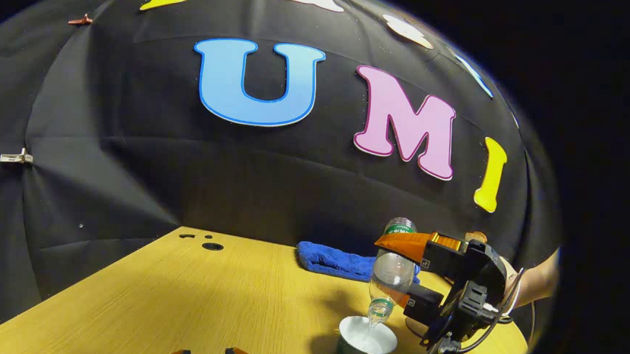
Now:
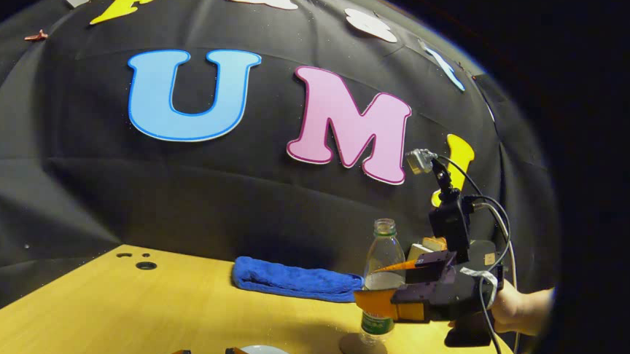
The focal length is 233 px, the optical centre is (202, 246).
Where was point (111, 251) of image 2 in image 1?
[171, 233]
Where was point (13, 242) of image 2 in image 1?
[66, 221]
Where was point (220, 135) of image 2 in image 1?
[293, 122]
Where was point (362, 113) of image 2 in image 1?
[416, 112]
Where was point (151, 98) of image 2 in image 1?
[222, 83]
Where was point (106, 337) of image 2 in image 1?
[197, 314]
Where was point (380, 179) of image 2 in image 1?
[432, 174]
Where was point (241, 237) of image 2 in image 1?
[307, 222]
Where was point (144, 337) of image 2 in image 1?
[236, 314]
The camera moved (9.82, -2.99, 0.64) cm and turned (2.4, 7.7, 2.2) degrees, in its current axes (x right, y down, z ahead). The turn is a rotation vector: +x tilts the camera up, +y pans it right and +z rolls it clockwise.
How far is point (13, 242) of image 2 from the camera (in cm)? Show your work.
Match in image 1: (66, 221)
Lens distortion: too large to triangulate
Estimated depth ≈ 56.2 cm
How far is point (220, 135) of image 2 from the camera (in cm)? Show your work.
Match in image 1: (293, 122)
Lens distortion: too large to triangulate
Estimated depth ≈ 49.4 cm
